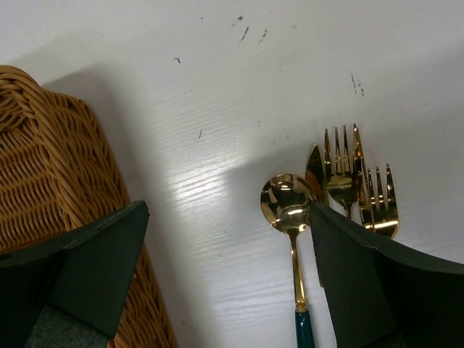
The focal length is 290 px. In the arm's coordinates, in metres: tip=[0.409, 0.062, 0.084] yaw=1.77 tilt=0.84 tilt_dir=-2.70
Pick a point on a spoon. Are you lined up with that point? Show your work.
Spoon: pixel (288, 199)
Where the gripper would land, going straight down: (255, 191)
Error right in the image ≈ 0.026 m
Error up in the image ≈ -0.002 m
Image right, in the arm's axes = (cos(yaw), sin(yaw)) = (cos(1.77), sin(1.77)) = (-0.198, 0.980)
Image up, in the arm's axes = (-sin(yaw), cos(yaw)) = (-0.980, -0.198)
Move = error right × image right + error up × image up = 0.026 × (-0.198, 0.980) + (-0.002) × (-0.980, -0.198) = (-0.003, 0.026) m
New position = tip + move = (0.409, 0.062) + (-0.003, 0.026) = (0.406, 0.088) m
Length of the move = √((-0.003)² + 0.026²) = 0.026 m
Lined up (within 0.02 m)? 0.026 ≥ 0.02, so no
